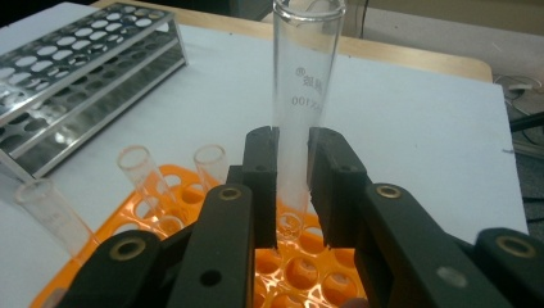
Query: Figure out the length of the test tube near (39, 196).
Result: 1.6 inches.
